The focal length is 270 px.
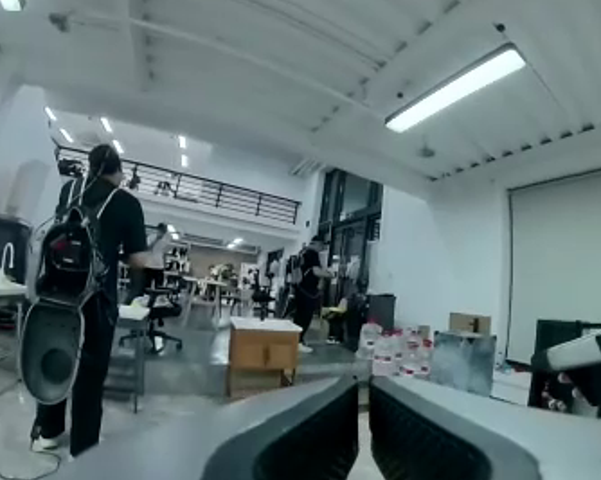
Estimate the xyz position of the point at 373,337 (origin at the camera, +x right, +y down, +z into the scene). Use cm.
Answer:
(89.9, 126.0, 326.9)

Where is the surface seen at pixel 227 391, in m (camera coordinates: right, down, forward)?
(-0.757, 1.439, 2.471)

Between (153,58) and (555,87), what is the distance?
137.84 inches

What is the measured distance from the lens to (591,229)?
1.810 metres

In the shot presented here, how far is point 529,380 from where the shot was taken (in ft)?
6.615

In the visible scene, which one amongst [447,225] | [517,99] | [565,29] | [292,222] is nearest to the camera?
[565,29]

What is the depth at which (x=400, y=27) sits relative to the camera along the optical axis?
1512 mm

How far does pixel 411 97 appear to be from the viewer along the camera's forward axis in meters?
2.186

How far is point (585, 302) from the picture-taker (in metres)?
1.763

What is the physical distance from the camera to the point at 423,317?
356.9 centimetres

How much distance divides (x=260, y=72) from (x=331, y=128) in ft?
3.090

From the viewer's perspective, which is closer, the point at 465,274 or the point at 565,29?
the point at 565,29

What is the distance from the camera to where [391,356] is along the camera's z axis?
2908 millimetres

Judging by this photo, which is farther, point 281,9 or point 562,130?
point 562,130

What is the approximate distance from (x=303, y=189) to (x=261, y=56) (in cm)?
347.7

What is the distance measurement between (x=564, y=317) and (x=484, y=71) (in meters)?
2.634

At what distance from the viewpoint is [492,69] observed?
48.32 inches

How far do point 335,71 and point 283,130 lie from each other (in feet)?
3.355

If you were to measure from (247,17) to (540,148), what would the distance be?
10.334 ft

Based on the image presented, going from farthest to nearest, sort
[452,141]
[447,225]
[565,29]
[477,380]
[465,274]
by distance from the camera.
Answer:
[447,225] → [465,274] → [452,141] → [477,380] → [565,29]

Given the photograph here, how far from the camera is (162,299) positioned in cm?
279.4

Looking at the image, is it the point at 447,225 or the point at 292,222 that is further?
the point at 292,222

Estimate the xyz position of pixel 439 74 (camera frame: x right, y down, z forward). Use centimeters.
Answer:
(105.7, -137.8, 181.6)
